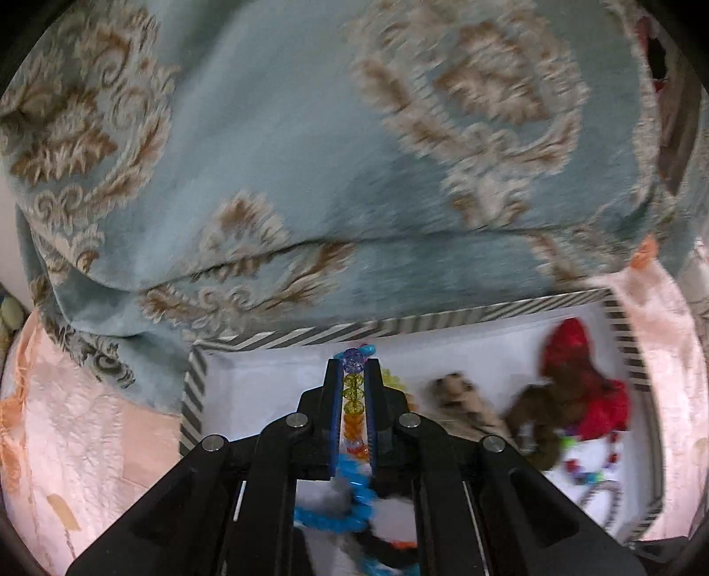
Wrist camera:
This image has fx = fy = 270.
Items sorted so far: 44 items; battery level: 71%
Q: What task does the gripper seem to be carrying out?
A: It seems to be picking up or putting down a beaded item at a box of small accessories.
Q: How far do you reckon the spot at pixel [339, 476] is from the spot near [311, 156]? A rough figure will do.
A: approx. 0.18 m
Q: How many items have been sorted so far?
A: So far, 44 items have been sorted.
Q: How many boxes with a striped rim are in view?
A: One.
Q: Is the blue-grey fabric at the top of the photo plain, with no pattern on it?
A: No, it's patterned.
